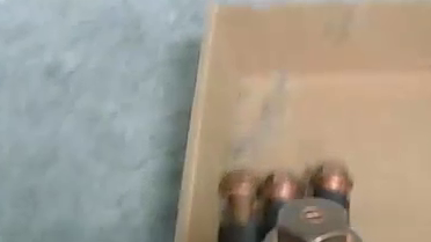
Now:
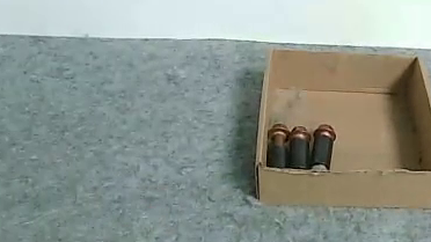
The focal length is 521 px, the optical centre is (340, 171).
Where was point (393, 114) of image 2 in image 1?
out of view
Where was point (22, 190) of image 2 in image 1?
out of view
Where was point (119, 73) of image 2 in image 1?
out of view
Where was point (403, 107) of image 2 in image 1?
out of view
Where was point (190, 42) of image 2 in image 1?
out of view
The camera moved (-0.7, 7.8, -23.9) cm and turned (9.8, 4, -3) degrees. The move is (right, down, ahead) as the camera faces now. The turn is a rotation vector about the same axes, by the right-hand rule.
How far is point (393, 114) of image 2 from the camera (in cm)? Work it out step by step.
Match in image 1: out of view, so can't triangulate
Depth by eye ≈ 52.9 cm
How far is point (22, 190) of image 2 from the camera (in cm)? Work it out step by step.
Match in image 1: out of view, so can't triangulate
Depth by eye ≈ 40.7 cm
